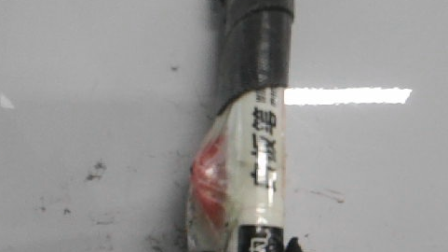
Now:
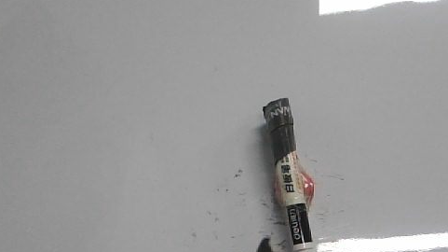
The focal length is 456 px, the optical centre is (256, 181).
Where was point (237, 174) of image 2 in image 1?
[92, 173]
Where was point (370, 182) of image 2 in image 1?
[397, 215]
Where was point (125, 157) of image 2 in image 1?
out of view
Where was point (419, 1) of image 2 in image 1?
out of view
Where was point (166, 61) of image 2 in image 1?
out of view
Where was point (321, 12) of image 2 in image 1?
out of view
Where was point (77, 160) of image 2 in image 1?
out of view
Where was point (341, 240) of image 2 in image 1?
out of view
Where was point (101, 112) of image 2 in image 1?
out of view
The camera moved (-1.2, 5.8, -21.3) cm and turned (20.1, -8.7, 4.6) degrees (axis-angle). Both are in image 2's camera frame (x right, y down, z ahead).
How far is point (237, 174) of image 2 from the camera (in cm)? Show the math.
Match in image 1: (92, 173)
Lens distortion: small
With the camera's turn undone = (92, 173) rotated by (-20.1, 8.7, -4.6) degrees = (166, 347)
Shift in y = 347 - 174 = 173 px
Pixels from centre = 347 - 181 = 166 px
Depth = (focal length * move down - pixels from centre * move ahead) / shift = (456 * 5.8 - 166 * (-21.3)) / 173 = (2644.8 - (-3535.8)) / 173 = 6180.6 / 173 = 35.7 cm
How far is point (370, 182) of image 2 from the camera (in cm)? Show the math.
Match in image 1: (397, 215)
Lens distortion: small
With the camera's turn undone = (397, 215) rotated by (-20.1, 8.7, -4.6) degrees = (505, 379)
Shift in y = 379 - 182 = 197 px
Pixels from centre = 379 - 181 = 198 px
Depth = (focal length * move down - pixels from centre * move ahead) / shift = (456 * 5.8 - 198 * (-21.3)) / 197 = (2644.8 - (-4217.4)) / 197 = 6862.2 / 197 = 34.8 cm
